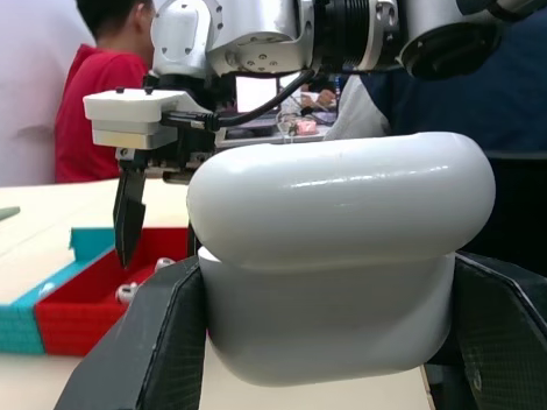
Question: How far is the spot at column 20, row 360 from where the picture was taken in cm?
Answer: roughly 30.4 centimetres

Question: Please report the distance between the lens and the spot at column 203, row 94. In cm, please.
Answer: roughly 33.0 centimetres

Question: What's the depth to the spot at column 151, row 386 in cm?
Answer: roughly 5.9 centimetres

